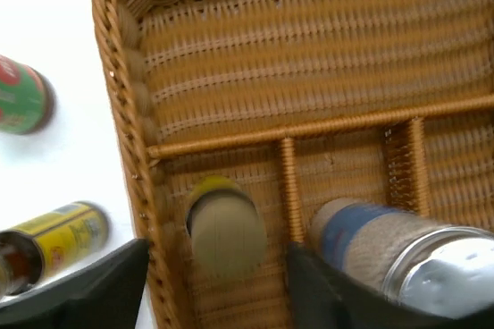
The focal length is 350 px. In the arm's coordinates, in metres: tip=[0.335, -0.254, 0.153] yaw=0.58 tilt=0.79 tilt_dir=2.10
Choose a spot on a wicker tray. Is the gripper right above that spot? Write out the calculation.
Wicker tray: at (315, 97)
Where the gripper would land: (215, 248)
Gap right in the picture ≈ 0.077 m
Gap up in the picture ≈ 0.090 m
Picture right, in the arm's axes = (cos(yaw), sin(yaw)) = (cos(0.58), sin(0.58)) = (0.836, 0.548)
Picture up, in the arm's axes = (-sin(yaw), cos(yaw)) = (-0.548, 0.836)
Move = gap right * picture right + gap up * picture up = 0.077 * (0.836, 0.548) + 0.090 * (-0.548, 0.836) = (0.015, 0.117) m
New position = tip + move = (0.335, -0.254) + (0.015, 0.117) = (0.350, -0.137) m
Distance to move = sqrt(0.015^2 + 0.117^2) = 0.118 m
Lined up (within 0.02 m)? 0.118 >= 0.02, so no
